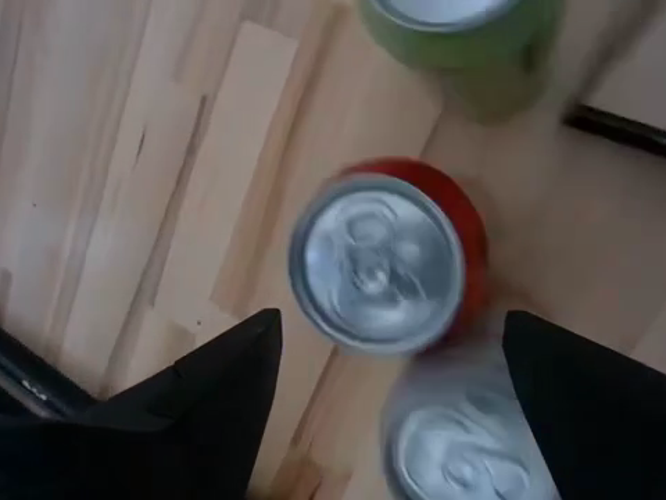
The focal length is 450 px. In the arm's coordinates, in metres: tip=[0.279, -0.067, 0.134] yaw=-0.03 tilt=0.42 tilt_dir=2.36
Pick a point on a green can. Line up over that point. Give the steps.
Green can: at (464, 35)
Spot straight below the gripper: (419, 309)
Error right in the image ≈ 0.013 m
Error up in the image ≈ 0.078 m
Image right, in the arm's axes = (cos(yaw), sin(yaw)) = (cos(-0.03), sin(-0.03)) = (1.000, -0.030)
Image up, in the arm's axes = (-sin(yaw), cos(yaw)) = (0.030, 1.000)
Move = error right × image right + error up × image up = 0.013 × (1.000, -0.030) + 0.078 × (0.030, 1.000) = (0.015, 0.078) m
Target = tip + move = (0.279, -0.067) + (0.015, 0.078) = (0.294, 0.011) m
Distance to move = √(0.015² + 0.078²) = 0.079 m
Lined up to begin with (within 0.02 m)? 0.079 ≥ 0.02, so no
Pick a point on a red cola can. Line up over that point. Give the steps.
Red cola can: at (387, 257)
Spot straight below the gripper: (419, 309)
Error right in the image ≈ -0.010 m
Error up in the image ≈ 0.016 m
Image right, in the arm's axes = (cos(yaw), sin(yaw)) = (cos(-0.03), sin(-0.03)) = (1.000, -0.030)
Image up, in the arm's axes = (-sin(yaw), cos(yaw)) = (0.030, 1.000)
Move = error right × image right + error up × image up = -0.010 × (1.000, -0.030) + 0.016 × (0.030, 1.000) = (-0.010, 0.016) m
Target = tip + move = (0.279, -0.067) + (-0.010, 0.016) = (0.269, -0.051) m
Distance to move = √((-0.010)² + 0.016²) = 0.019 m
Lined up to begin with (within 0.02 m)? 0.019 < 0.02, so yes
